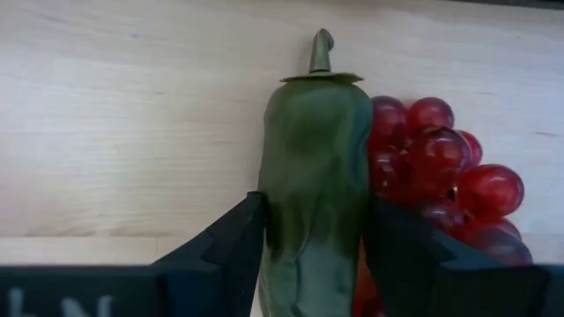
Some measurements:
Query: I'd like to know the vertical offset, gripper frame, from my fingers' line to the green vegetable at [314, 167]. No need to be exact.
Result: Approximately 24 mm up.
